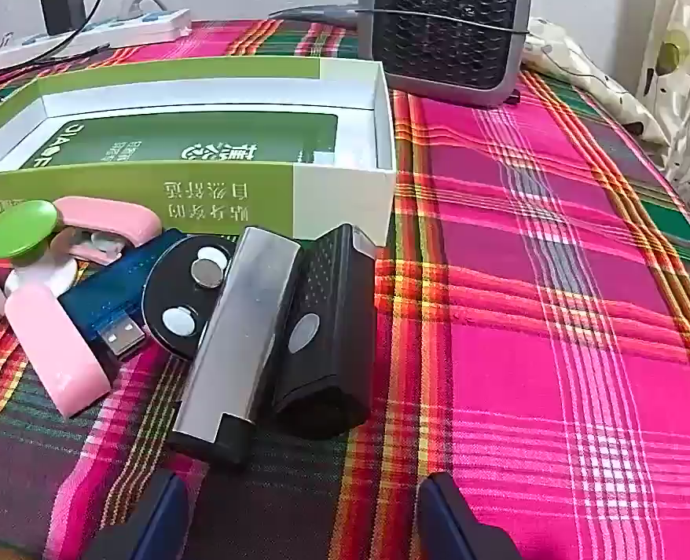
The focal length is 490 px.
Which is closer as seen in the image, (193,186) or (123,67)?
(193,186)

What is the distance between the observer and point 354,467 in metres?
0.12

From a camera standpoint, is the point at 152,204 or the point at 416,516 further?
the point at 152,204

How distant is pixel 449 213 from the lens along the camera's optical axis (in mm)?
219

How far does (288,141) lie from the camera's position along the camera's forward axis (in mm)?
259

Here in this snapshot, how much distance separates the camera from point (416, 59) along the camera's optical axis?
31.1 cm

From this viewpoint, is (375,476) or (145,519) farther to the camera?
(375,476)

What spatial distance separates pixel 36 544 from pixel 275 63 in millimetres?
280

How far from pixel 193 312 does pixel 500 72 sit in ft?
0.90

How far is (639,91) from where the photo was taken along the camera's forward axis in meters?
0.58

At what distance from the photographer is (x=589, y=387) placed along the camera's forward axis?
15.1cm

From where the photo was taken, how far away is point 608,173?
287 mm

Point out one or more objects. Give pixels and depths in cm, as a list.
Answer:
- open green box [113,191]: 17.7 cm
- grey fan heater [444,21]: 29.0 cm
- green-topped knob [20,231]: 14.8 cm
- blue USB stick [113,305]: 14.6 cm
- silver bar [226,344]: 13.2 cm

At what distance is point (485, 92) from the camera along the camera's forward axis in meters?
0.32

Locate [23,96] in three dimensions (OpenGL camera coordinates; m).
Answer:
(-0.212, 0.137, -0.263)

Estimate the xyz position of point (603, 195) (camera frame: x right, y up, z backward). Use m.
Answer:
(0.155, 0.056, -0.259)

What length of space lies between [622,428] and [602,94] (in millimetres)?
454
